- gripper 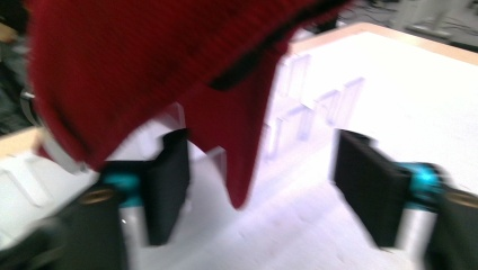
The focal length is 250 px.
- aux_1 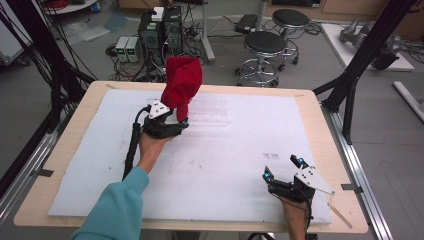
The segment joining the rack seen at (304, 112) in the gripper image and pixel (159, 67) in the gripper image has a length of fourteen centimetres.
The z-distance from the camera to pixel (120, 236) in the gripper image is five centimetres.
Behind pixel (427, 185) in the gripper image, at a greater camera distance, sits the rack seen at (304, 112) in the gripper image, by thirteen centimetres.
